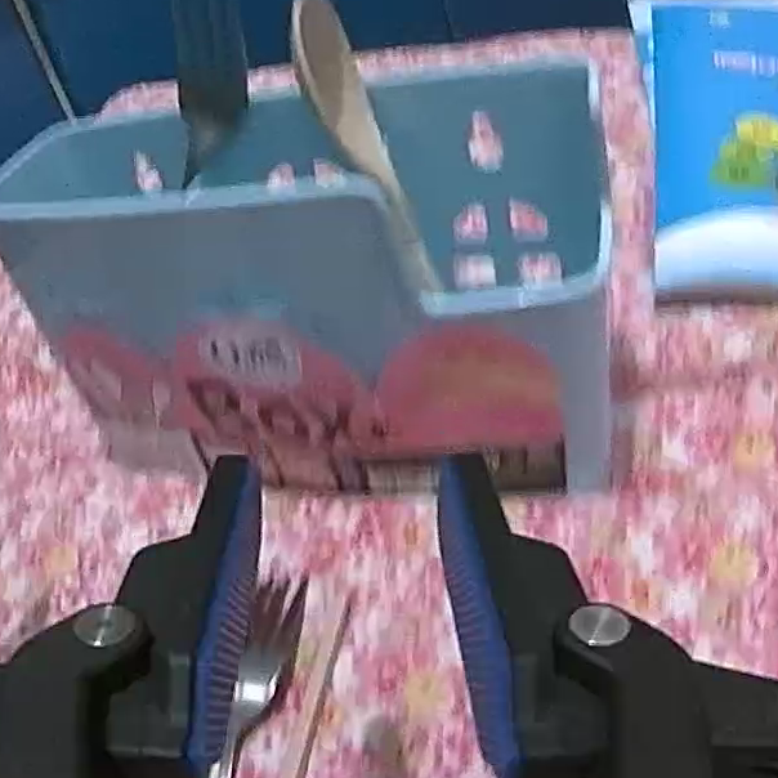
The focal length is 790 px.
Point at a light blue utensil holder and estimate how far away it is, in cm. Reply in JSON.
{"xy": [251, 309], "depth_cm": 20.6}
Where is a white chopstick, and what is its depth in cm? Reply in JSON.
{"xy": [302, 740], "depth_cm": 18.1}
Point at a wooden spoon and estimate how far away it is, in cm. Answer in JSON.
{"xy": [323, 54], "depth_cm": 21.3}
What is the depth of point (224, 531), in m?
0.097
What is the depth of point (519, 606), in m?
0.084
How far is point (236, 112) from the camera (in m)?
0.244
